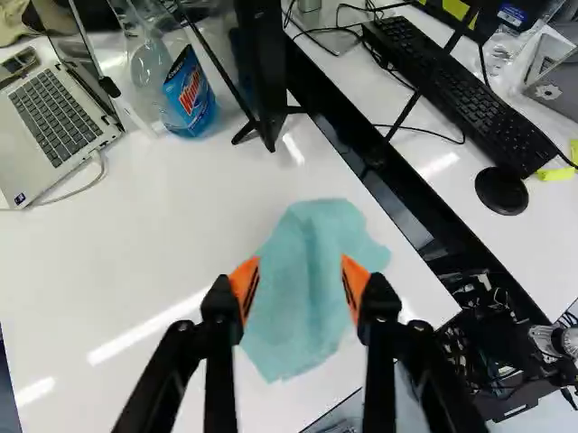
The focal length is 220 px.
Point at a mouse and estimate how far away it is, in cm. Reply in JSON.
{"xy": [500, 191], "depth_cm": 35.3}
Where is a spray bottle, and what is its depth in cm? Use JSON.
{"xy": [188, 96], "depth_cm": 34.0}
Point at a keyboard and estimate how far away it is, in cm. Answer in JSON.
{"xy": [460, 95], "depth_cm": 38.8}
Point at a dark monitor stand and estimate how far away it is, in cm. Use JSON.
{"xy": [262, 73], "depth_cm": 22.9}
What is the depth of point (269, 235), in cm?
34.0
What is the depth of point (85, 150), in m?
0.379
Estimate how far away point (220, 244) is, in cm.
33.6
